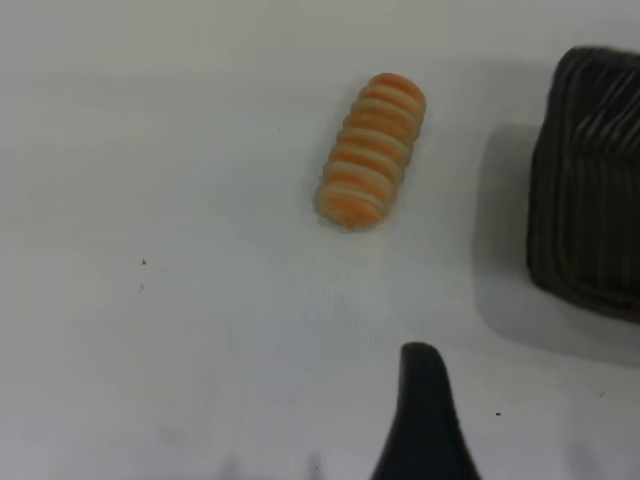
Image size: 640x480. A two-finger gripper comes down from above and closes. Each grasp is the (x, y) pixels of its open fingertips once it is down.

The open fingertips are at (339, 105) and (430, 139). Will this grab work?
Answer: Yes

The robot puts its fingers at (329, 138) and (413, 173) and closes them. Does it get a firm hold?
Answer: Yes

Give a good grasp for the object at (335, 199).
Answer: [[324, 137], [417, 175]]

